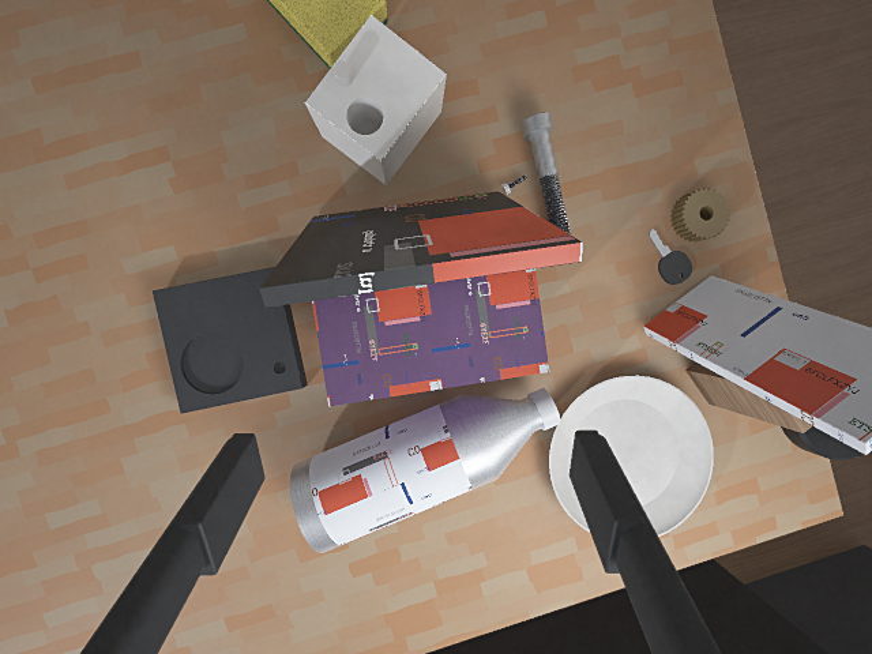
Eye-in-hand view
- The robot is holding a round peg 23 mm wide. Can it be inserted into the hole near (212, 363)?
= Yes.
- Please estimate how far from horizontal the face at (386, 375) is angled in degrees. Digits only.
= 0
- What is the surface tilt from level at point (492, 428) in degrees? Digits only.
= 34
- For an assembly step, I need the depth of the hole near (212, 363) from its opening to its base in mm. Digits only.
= 4
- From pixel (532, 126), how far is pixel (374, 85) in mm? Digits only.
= 126
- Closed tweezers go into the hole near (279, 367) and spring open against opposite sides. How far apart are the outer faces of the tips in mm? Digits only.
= 10
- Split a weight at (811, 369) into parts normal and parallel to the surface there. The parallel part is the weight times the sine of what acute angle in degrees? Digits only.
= 64
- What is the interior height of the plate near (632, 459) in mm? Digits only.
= 13
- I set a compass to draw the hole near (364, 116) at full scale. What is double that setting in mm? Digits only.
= 25
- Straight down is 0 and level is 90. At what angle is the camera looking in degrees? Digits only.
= 4
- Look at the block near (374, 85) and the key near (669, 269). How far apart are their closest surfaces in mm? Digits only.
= 203
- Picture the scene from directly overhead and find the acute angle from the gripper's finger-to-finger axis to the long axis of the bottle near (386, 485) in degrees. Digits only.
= 21
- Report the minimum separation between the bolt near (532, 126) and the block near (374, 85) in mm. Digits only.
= 65
